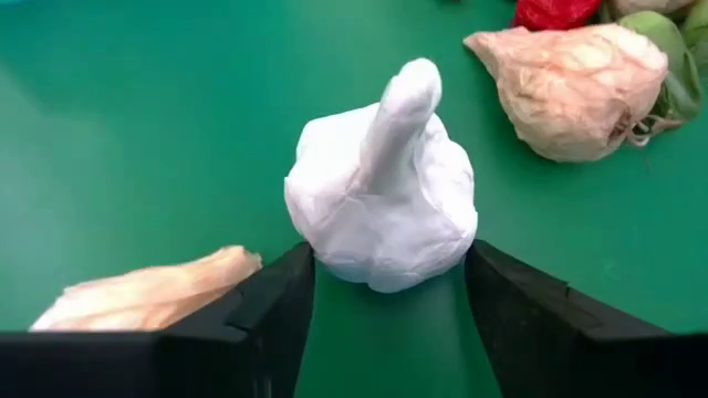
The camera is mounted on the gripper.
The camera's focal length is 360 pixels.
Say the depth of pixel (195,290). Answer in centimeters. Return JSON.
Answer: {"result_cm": 9.4}
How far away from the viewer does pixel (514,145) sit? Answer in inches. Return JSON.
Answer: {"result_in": 5.2}
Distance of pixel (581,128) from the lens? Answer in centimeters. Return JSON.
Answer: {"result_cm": 10.5}
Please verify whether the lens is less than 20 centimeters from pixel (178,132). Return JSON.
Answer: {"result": true}
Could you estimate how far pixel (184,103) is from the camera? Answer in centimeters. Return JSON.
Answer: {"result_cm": 15.3}
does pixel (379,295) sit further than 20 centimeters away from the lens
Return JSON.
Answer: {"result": false}
